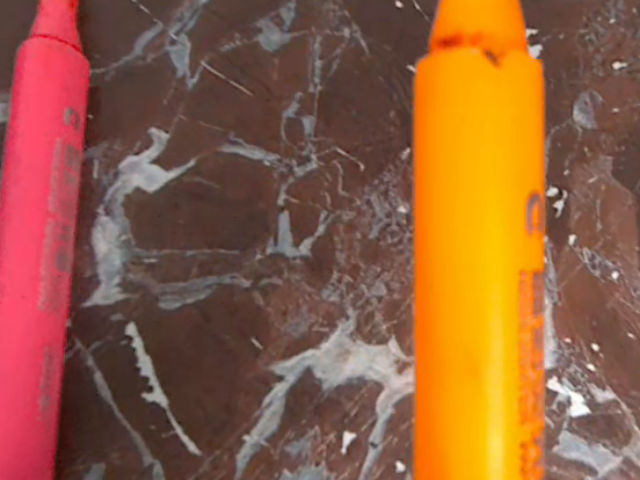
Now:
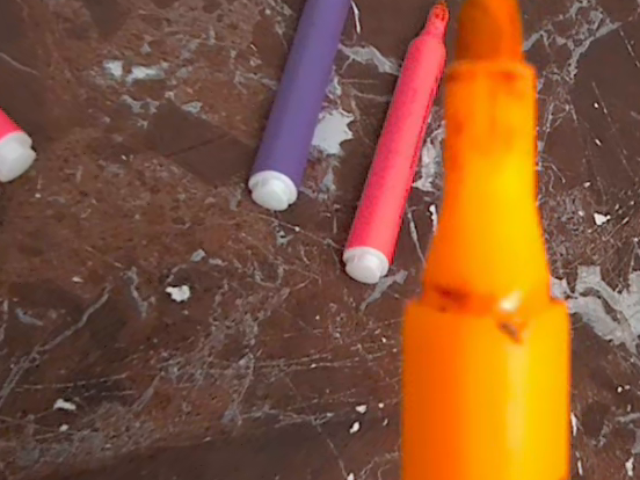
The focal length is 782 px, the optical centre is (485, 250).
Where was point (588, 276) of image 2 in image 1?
hidden
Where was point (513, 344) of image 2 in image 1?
moved
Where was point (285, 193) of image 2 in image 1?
out of view
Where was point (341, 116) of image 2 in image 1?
out of view
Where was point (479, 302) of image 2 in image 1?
moved
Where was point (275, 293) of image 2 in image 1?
out of view
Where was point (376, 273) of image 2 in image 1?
out of view
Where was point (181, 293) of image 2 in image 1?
out of view
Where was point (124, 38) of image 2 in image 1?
out of view
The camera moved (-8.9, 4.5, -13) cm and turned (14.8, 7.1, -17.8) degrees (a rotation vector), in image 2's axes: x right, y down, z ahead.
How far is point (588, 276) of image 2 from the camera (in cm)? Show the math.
In image 1: hidden, so can't triangulate
Depth ≈ 31.4 cm
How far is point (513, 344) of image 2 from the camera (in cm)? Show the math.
In image 1: it moved, so can't triangulate
Depth ≈ 6.3 cm
